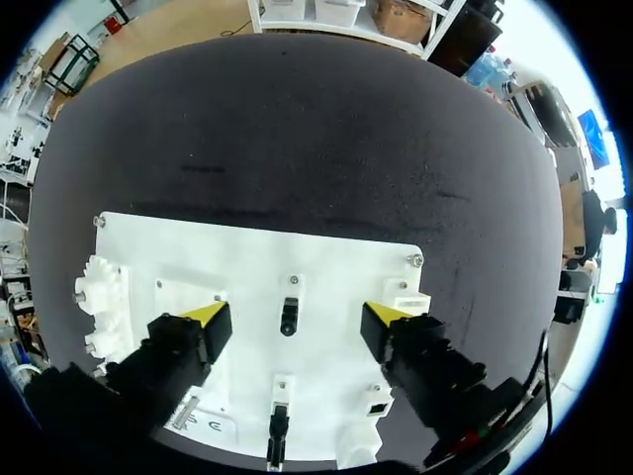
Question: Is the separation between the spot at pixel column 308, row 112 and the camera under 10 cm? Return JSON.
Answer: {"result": false}

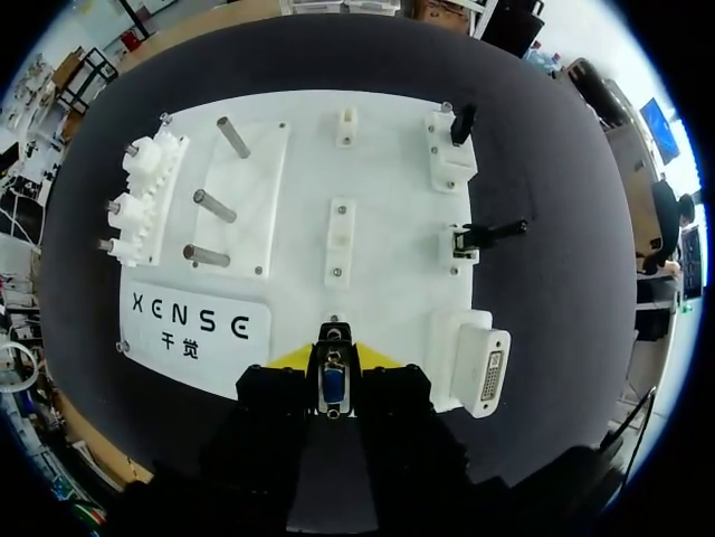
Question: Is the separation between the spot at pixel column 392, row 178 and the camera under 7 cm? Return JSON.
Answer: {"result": false}

